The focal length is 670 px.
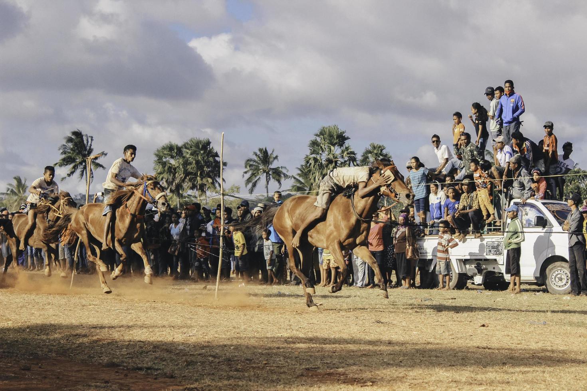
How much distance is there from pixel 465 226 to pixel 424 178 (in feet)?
5.60

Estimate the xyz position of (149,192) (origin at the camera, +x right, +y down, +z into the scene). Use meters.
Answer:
(-3.10, -0.06, 14.36)

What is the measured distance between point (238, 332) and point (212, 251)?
12207 millimetres

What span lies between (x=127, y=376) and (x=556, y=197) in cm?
1411

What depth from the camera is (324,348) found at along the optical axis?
798 centimetres

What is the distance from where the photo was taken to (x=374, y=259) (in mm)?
12203

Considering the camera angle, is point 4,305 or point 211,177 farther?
point 211,177

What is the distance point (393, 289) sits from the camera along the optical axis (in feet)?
61.2

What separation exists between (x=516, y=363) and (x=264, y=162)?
225 ft

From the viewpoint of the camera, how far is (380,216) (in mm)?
19172

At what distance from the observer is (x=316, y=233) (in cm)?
1317

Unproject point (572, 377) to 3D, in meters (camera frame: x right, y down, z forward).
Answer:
(2.73, 1.78, 6.52)

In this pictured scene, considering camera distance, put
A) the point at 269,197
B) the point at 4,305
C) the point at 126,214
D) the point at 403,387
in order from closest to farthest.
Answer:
the point at 403,387
the point at 4,305
the point at 126,214
the point at 269,197

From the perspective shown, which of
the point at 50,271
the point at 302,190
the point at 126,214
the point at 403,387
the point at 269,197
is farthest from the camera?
the point at 302,190

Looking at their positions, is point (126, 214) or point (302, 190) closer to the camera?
point (126, 214)

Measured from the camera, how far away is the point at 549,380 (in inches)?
252

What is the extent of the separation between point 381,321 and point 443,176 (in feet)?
29.4

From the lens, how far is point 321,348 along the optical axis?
7973 mm

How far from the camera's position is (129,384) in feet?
20.6

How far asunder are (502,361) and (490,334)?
1967 millimetres

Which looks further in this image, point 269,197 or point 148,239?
point 269,197

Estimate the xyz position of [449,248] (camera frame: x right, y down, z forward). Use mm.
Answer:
(4174, 1413, 17781)

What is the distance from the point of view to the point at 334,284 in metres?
12.3
